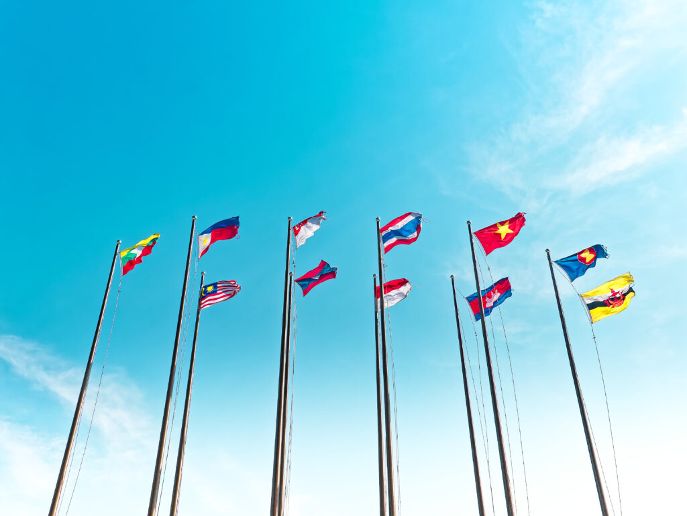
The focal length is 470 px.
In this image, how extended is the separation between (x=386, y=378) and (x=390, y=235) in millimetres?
7282

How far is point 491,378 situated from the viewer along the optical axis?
18891 mm

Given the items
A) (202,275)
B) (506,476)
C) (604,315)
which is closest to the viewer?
(506,476)

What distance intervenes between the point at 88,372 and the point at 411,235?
15.1 metres

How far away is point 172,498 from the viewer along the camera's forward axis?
20.5 metres

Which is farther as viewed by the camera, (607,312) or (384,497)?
(607,312)

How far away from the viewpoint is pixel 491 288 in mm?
23562

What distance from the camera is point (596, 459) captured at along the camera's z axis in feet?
56.2

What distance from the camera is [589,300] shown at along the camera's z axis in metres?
21.5

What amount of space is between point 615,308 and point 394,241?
10210 mm

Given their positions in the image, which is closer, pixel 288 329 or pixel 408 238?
pixel 288 329

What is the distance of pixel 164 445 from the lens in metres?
17.6

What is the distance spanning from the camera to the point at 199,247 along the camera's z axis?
882 inches

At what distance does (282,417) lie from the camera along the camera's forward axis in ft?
55.4

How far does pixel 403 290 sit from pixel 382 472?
7882mm

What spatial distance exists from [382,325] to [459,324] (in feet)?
20.0

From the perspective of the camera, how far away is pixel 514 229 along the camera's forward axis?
21719mm

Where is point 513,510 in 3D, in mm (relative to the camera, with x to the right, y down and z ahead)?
(5810, 8618, 16203)

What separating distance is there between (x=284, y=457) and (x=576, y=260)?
15755mm

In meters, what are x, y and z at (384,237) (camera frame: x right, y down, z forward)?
(1.87, -0.93, 21.83)

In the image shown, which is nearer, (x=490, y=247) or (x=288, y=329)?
(x=288, y=329)

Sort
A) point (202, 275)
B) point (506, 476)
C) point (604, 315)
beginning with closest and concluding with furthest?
point (506, 476) < point (604, 315) < point (202, 275)

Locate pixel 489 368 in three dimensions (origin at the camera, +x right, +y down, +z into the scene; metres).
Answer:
(5.81, 4.41, 18.88)
